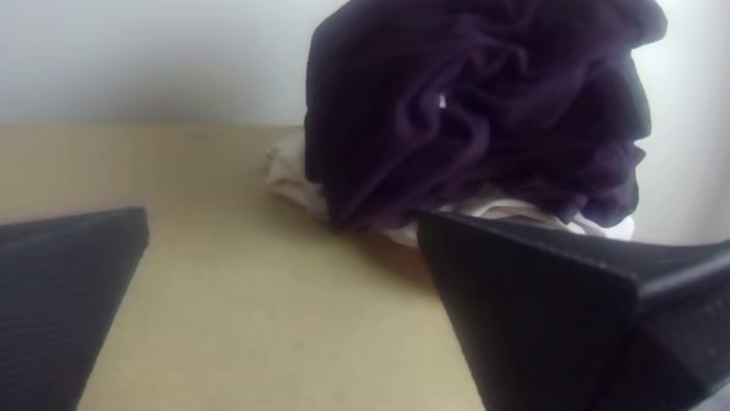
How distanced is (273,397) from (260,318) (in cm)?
6.2

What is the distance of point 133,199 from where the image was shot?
0.361 meters

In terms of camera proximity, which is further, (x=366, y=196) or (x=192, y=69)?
(x=192, y=69)

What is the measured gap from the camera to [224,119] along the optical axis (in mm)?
654

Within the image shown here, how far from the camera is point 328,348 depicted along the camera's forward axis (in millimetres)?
258

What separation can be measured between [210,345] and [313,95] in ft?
0.657

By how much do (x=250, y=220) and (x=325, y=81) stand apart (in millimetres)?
132

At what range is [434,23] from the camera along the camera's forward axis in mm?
291

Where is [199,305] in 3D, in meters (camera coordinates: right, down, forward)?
(-0.105, 0.069, 0.270)

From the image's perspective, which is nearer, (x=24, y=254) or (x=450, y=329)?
(x=24, y=254)

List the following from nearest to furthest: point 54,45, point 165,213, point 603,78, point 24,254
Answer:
point 24,254 < point 603,78 < point 165,213 < point 54,45

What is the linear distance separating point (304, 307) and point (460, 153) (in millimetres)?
143

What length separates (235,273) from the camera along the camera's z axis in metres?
0.303

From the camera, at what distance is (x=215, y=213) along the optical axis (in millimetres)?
362

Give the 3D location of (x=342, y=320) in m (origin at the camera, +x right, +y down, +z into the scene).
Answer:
(-0.012, 0.075, 0.280)

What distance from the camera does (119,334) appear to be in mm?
233

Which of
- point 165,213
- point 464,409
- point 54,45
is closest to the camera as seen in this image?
point 464,409

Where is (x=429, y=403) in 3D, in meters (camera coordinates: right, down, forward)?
(0.040, 0.113, 0.230)

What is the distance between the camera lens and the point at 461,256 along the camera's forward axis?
94 mm

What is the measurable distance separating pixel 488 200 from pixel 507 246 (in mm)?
233

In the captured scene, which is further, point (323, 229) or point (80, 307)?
point (323, 229)

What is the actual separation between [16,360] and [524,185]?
0.978ft

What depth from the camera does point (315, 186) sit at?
1.236ft
